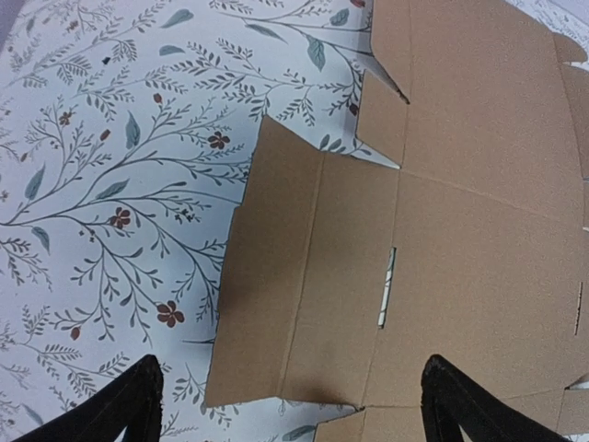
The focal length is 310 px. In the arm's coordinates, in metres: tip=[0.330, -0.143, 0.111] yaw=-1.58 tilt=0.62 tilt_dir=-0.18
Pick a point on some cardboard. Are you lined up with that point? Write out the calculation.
Cardboard: pixel (481, 211)
Spot straight below the gripper: (273, 328)
Gap right in the image ≈ 0.177 m
Gap up in the image ≈ 0.081 m
Image right, in the arm's axes = (cos(yaw), sin(yaw)) = (cos(-1.58), sin(-1.58)) = (-0.009, -1.000)
Image up, in the arm's axes = (-sin(yaw), cos(yaw)) = (1.000, -0.009)
Move = gap right × image right + gap up × image up = 0.177 × (-0.009, -1.000) + 0.081 × (1.000, -0.009) = (0.079, -0.178) m
Target = tip + move = (0.330, -0.143) + (0.079, -0.178) = (0.409, -0.321) m
Length of the move = √(0.079² + (-0.178)²) = 0.195 m
Lined up (within 0.02 m)? 0.195 ≥ 0.02, so no
